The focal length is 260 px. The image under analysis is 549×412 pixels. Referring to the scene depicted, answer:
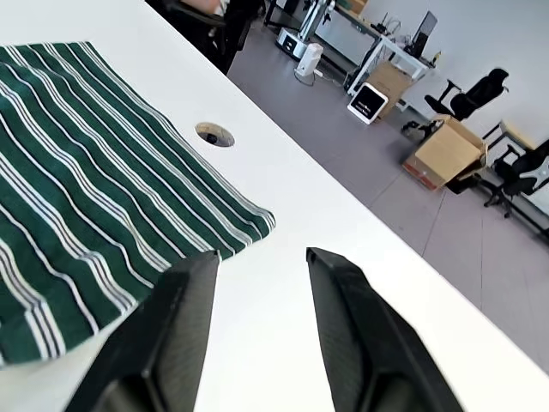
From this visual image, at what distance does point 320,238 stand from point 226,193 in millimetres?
115

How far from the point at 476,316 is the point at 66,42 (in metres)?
0.617

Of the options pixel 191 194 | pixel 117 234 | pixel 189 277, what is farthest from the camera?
pixel 191 194

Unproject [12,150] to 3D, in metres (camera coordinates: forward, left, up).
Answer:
(0.203, 0.205, 0.058)

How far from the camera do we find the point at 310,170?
14.58 inches

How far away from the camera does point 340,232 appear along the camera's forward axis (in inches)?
12.42

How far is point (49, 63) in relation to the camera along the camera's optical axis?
28.7 centimetres

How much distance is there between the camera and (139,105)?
1.006 feet

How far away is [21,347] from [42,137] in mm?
181

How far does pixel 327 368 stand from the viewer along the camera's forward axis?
0.248 ft

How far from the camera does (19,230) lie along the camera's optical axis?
168 mm

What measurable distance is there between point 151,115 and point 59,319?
24.1 cm

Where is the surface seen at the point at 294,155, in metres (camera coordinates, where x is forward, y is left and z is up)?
(0.376, -0.032, 0.099)

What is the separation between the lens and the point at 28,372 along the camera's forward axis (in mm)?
133

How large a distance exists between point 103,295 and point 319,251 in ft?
0.470

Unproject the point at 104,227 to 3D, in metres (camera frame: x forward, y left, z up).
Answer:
(0.196, 0.126, -0.002)

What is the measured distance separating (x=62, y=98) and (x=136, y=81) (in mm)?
96

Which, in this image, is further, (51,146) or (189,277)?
(51,146)

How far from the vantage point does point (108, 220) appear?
0.201 meters

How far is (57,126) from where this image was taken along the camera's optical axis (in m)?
0.238

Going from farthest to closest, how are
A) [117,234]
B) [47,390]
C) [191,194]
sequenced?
[191,194] → [117,234] → [47,390]

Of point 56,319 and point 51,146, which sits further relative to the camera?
point 51,146

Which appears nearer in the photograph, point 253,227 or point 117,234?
point 117,234
